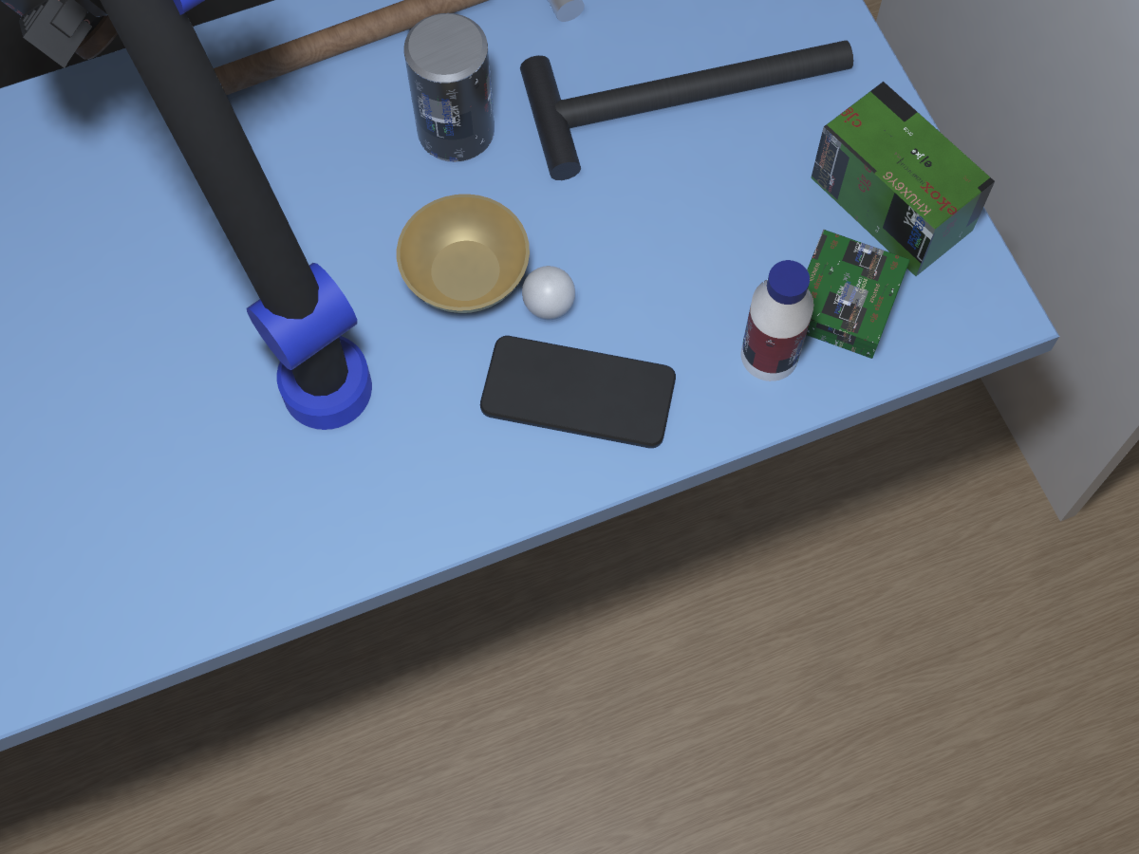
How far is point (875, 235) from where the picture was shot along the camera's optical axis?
1319 millimetres

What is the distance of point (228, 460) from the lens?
4.096 feet

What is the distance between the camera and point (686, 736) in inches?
69.79

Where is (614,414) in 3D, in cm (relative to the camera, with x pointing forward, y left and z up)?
(125.3, -3.5, 1.0)

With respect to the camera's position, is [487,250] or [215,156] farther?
[487,250]

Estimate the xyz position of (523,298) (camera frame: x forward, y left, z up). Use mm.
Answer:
(1276, 37, 103)

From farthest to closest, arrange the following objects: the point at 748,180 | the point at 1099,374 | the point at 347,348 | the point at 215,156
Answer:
the point at 1099,374 → the point at 748,180 → the point at 347,348 → the point at 215,156

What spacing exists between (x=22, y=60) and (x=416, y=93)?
1.970ft

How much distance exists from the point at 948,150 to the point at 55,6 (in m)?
0.675

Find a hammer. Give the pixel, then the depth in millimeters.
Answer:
(659,94), 1352 millimeters

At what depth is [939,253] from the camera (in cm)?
130.5

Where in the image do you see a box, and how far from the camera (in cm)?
(900, 177), 125.6 cm

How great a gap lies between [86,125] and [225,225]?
0.388 metres

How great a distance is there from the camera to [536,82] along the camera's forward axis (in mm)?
1355

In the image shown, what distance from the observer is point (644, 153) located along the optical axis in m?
1.357

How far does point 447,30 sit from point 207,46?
10.41 inches

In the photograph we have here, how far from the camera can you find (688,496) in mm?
1885

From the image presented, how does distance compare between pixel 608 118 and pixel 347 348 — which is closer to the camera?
pixel 347 348

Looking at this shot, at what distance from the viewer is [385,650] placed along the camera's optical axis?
181.3 cm
